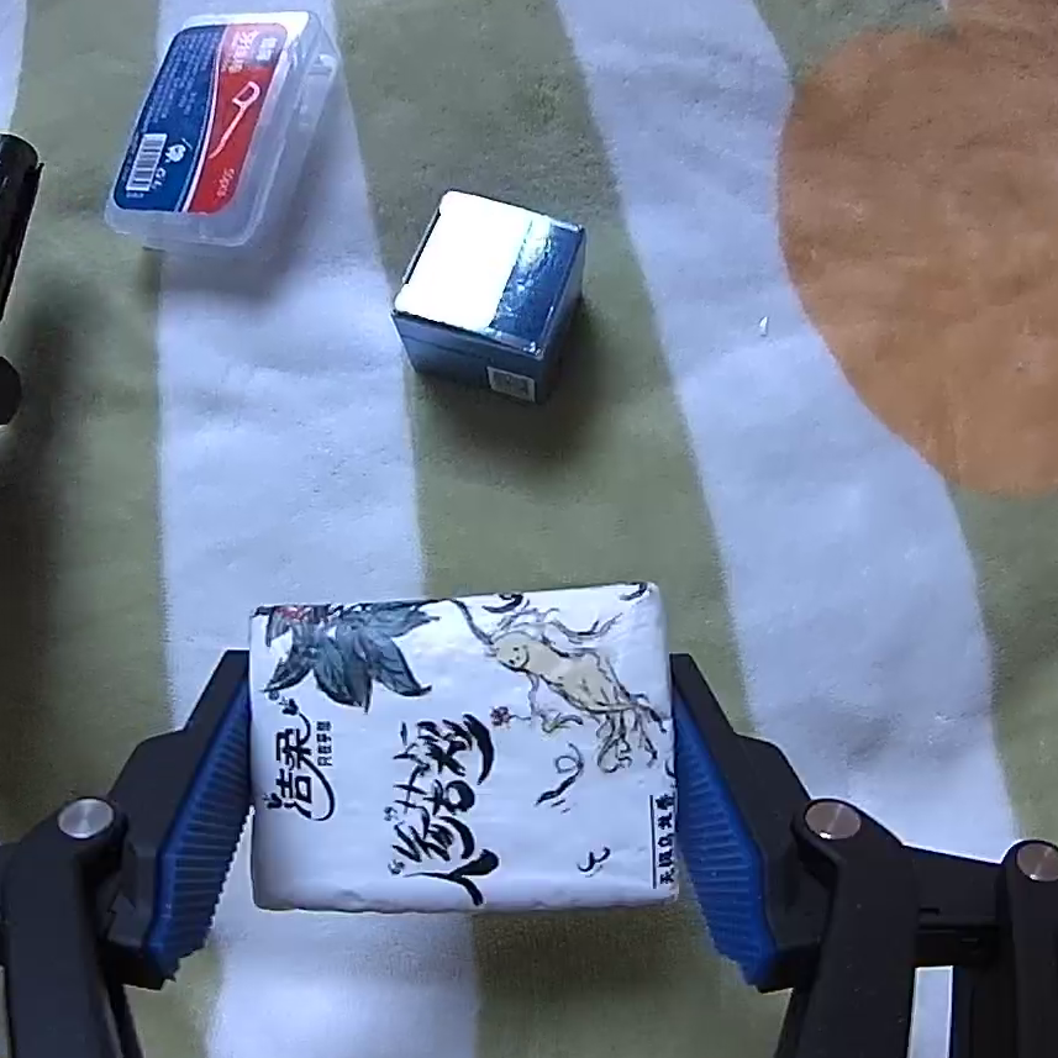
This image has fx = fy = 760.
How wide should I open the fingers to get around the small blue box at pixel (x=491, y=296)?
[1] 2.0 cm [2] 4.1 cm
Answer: 2
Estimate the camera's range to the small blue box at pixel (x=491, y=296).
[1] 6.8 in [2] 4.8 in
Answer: 1
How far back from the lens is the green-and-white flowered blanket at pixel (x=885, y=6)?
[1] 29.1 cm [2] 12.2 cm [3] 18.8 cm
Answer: 3
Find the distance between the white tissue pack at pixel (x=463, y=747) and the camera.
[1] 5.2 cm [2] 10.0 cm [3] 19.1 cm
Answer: 2
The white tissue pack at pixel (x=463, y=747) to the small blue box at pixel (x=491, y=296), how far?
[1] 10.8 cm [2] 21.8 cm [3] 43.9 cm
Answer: 1
